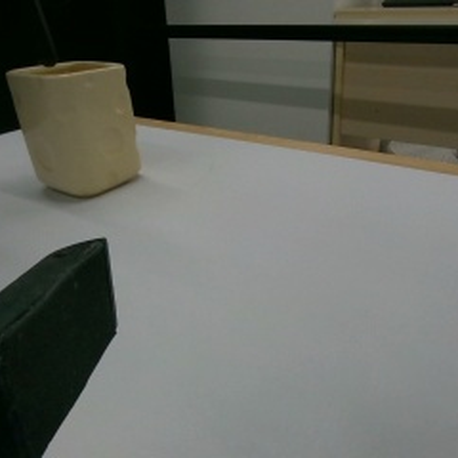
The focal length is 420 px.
I'm about to grab the cup. How wide is it?
(1) 2 cm
(2) 4 cm
(3) 1 cm
(4) 10 cm
=> 4
